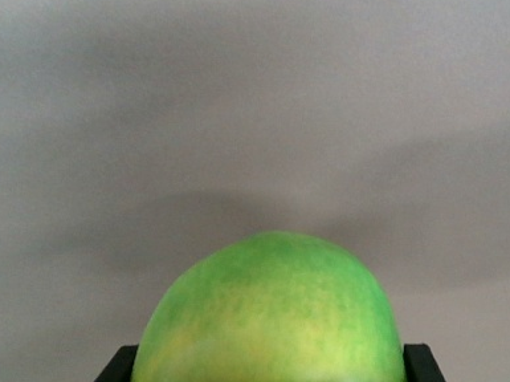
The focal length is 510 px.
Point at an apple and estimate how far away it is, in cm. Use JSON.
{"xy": [269, 380], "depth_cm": 11.9}
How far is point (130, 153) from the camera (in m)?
0.217
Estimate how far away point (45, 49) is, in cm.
19.7
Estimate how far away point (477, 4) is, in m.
0.197
